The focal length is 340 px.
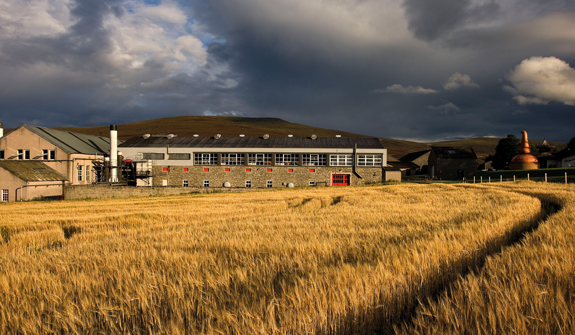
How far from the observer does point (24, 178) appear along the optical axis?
135ft

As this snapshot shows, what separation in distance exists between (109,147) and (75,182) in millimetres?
16133

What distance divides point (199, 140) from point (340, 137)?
2380cm

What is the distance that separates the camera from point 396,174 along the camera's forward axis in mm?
51806

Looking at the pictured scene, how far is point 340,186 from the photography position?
50199 mm

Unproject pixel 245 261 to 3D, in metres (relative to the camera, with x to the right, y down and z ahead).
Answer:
(-0.76, 1.70, 6.07)

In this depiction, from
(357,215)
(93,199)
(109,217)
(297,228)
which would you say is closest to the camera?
(297,228)

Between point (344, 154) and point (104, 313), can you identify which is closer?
point (104, 313)

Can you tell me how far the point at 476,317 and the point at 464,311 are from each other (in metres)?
0.21

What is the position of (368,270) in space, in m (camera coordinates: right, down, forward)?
(1.14, 1.46, 4.75)

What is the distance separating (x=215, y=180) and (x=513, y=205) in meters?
42.2

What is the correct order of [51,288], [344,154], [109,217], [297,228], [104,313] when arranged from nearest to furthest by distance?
[104,313] → [51,288] → [297,228] → [109,217] → [344,154]

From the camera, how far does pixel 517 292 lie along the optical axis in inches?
147

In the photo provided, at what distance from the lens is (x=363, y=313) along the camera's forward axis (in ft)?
12.3

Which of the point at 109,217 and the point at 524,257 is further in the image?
the point at 109,217

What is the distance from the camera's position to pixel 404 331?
3.02 m

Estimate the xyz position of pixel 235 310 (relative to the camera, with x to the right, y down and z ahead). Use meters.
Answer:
(-0.55, 1.51, 3.56)

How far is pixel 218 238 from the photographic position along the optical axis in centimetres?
886

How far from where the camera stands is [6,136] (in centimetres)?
5134

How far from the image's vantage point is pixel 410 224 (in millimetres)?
10296

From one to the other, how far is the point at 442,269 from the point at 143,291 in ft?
14.5

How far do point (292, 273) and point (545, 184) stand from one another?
1423 inches
